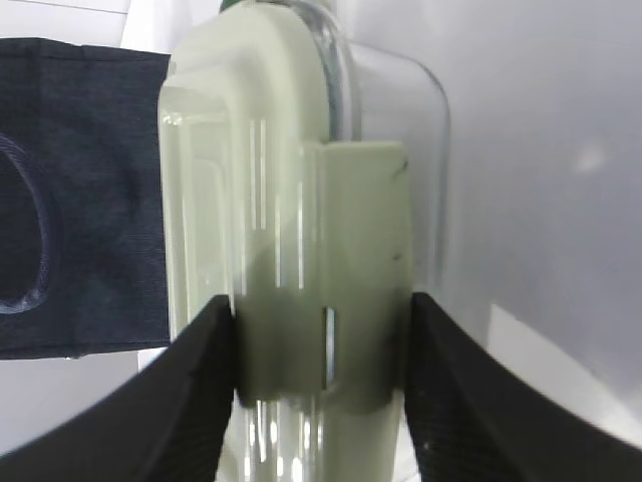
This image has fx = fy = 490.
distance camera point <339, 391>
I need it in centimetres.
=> 10.2
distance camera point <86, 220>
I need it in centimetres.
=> 37.8
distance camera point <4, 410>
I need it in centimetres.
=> 92.0
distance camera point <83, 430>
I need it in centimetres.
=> 6.7
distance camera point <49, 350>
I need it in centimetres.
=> 37.6
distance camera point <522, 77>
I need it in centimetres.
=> 11.6
